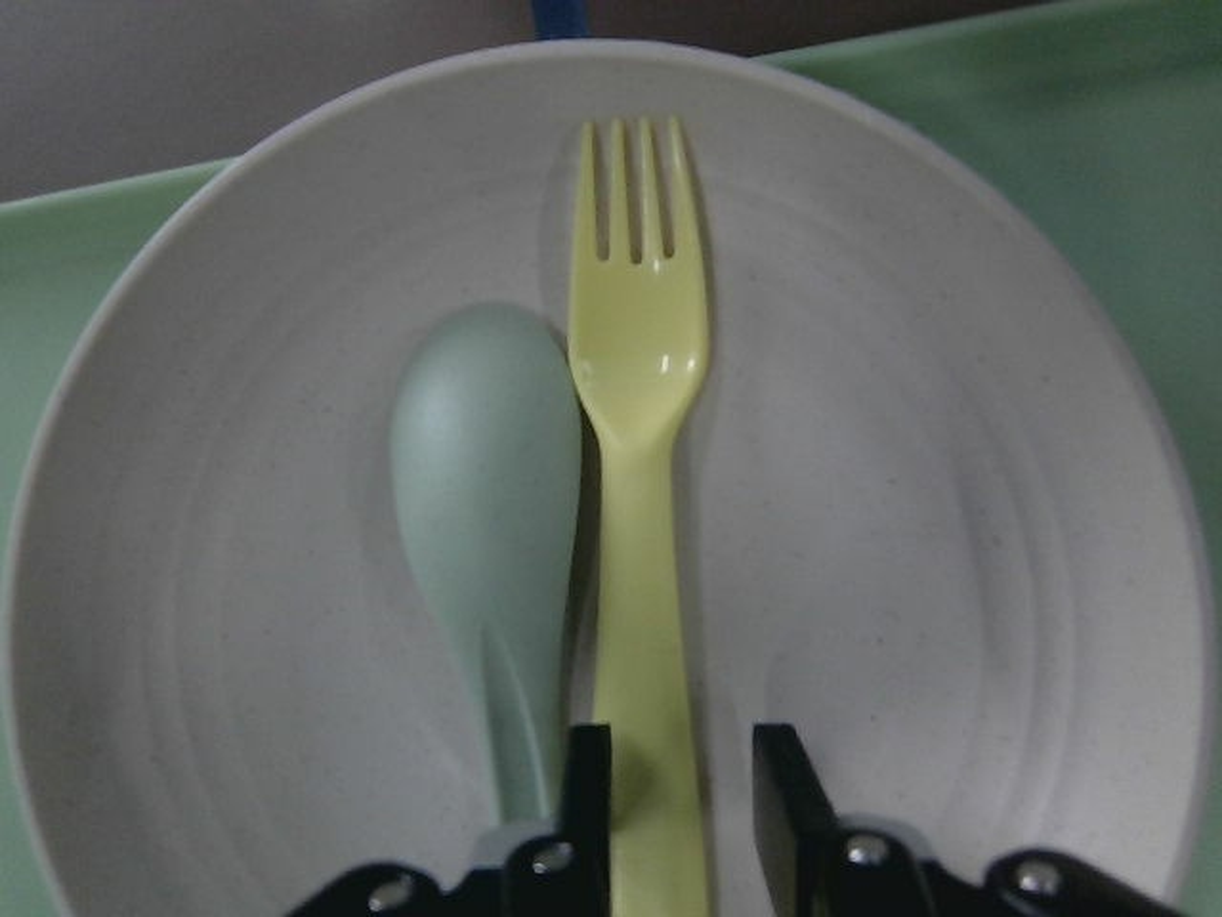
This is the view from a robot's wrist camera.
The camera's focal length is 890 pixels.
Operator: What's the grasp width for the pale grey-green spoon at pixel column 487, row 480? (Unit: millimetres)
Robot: I'd say 31 mm.
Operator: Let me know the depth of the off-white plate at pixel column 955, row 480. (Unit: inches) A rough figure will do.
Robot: About 6 in from the camera.
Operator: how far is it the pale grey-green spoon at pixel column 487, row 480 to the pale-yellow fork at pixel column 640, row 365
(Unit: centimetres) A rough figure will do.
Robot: I'd say 3 cm.
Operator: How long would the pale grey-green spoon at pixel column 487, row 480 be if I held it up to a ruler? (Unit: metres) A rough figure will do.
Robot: I'd guess 0.08 m.
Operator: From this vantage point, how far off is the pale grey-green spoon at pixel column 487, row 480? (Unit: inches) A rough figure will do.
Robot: Depth: 6 in.
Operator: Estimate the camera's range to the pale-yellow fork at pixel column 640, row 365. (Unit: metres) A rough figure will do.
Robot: The depth is 0.16 m.
